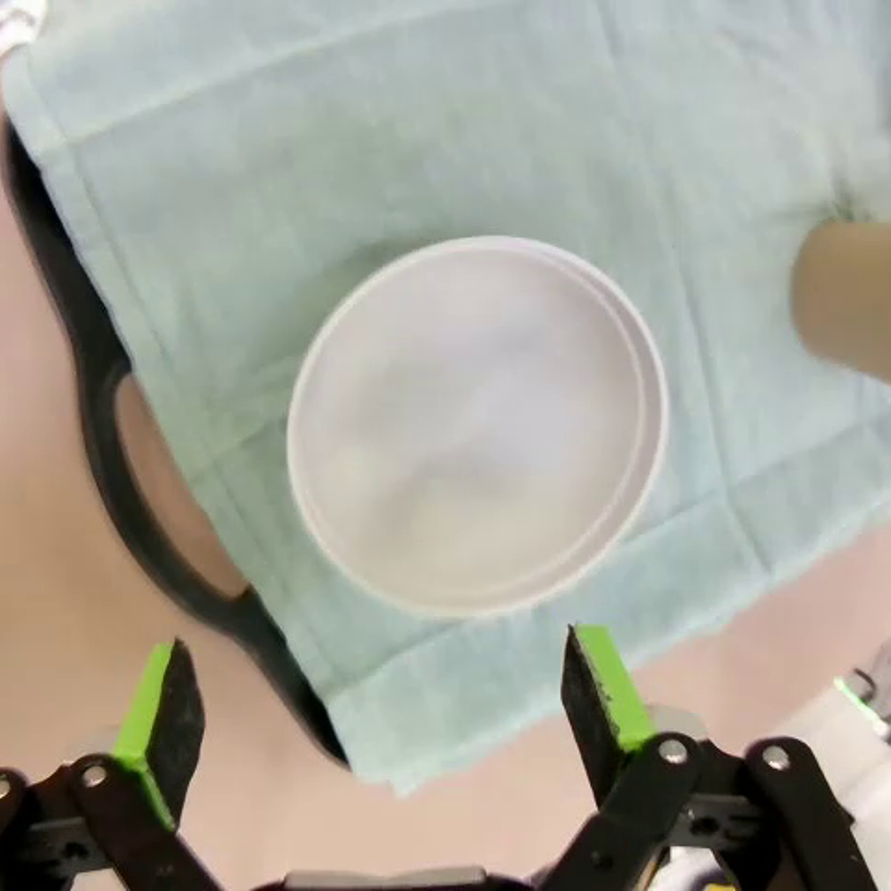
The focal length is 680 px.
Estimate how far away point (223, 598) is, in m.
0.214
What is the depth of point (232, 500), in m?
0.218
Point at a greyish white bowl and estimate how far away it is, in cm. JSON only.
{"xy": [479, 418], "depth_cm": 22.5}
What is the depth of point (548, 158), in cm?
21.5
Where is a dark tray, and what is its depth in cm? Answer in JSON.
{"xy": [121, 470], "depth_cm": 18.7}
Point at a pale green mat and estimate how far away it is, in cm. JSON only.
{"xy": [407, 167], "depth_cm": 20.3}
